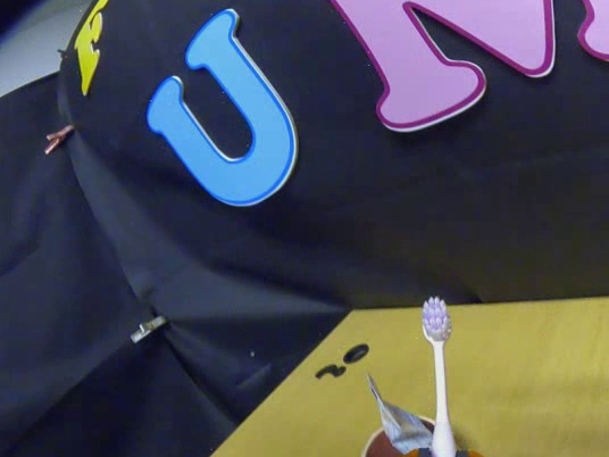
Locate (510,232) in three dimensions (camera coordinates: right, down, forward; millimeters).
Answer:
(233, -1, 370)

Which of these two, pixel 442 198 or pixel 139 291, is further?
pixel 139 291

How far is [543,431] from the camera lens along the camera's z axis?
23.6cm

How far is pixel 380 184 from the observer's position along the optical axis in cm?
44.5

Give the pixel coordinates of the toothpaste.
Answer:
(402, 426)

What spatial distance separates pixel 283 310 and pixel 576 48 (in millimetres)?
747

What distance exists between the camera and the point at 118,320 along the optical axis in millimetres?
988

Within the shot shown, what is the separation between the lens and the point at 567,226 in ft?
1.035

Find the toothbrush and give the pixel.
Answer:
(440, 388)

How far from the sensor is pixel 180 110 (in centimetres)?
55.0

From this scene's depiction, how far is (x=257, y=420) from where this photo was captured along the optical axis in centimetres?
51.8

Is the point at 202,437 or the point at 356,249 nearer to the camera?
the point at 356,249

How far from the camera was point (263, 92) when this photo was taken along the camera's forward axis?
445mm

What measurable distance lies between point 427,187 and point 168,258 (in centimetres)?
68.1

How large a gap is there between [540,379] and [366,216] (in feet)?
1.062

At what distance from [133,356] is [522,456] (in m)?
1.076

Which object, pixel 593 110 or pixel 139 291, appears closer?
pixel 593 110

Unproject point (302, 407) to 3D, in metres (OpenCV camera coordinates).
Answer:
(-0.019, 0.300, 0.495)

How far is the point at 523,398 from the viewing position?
0.951ft
